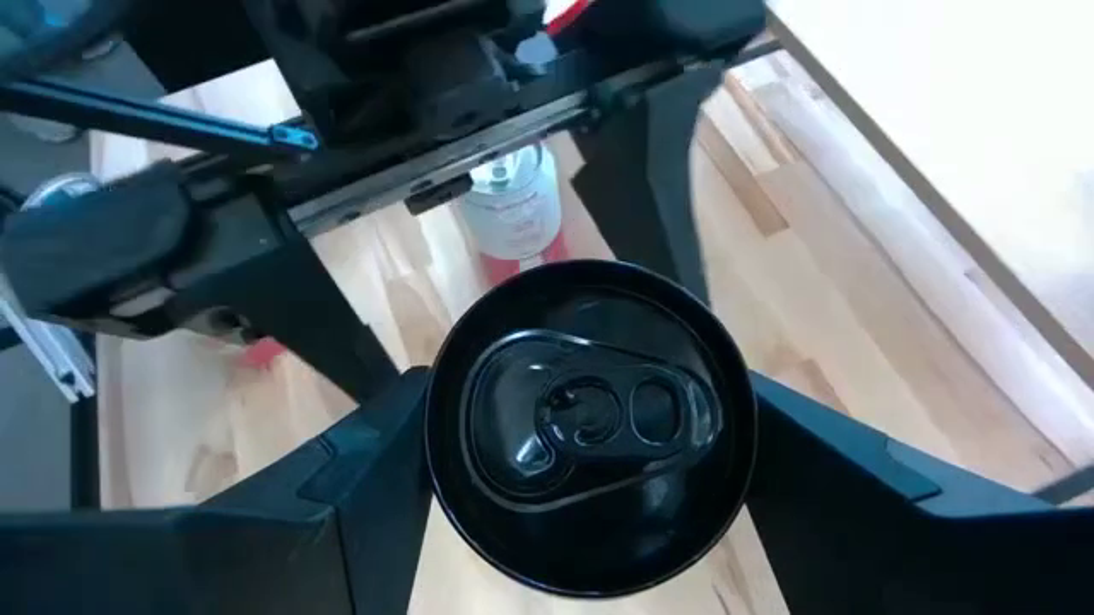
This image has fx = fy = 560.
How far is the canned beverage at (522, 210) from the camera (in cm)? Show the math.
Physical size ≈ 6.1 cm
Edges: (468, 230), (560, 197)
Size in the image = √((560 - 468)² + (230 - 197)²) = 98 px
Depth = focal length × physical size / size in the image = 560 × 6.1 / 98 = 34.9 cm
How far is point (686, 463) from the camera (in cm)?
8.9
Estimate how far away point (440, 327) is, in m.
0.42
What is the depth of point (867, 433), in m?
0.08
